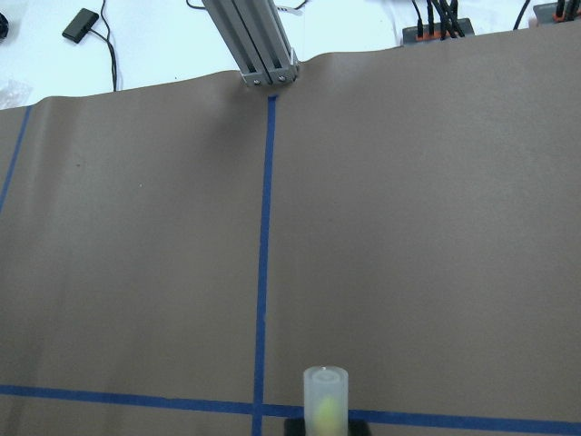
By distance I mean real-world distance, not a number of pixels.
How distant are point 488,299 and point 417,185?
0.130m

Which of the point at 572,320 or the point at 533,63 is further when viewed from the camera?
the point at 533,63

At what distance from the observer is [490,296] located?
14.90 inches

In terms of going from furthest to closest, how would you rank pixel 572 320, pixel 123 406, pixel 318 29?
pixel 318 29
pixel 123 406
pixel 572 320

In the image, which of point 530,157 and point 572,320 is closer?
point 572,320

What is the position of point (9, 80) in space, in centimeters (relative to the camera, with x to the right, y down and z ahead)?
(-57.6, -27.9, 85.3)

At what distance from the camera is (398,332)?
1.276 feet

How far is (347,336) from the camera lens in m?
0.400

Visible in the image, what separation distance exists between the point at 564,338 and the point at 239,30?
428 millimetres

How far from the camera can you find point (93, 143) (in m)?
0.580

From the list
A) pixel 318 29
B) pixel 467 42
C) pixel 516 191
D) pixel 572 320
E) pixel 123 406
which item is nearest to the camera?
pixel 572 320

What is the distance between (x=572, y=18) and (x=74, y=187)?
67.6 centimetres

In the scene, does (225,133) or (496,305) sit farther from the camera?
(225,133)

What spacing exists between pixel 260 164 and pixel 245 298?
15.7 cm

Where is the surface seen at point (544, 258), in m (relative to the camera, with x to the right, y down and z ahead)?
(0.229, 0.038, 0.378)

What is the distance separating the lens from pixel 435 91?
465 millimetres

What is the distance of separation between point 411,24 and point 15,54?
0.805 metres

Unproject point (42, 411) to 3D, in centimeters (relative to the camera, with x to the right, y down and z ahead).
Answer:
(-27.3, 21.4, 45.8)

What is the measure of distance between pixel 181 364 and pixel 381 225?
25.2 centimetres

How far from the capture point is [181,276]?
47.1cm

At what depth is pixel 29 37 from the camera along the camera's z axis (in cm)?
88.9

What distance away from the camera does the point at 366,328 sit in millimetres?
398

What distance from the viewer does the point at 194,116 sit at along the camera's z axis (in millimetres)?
547
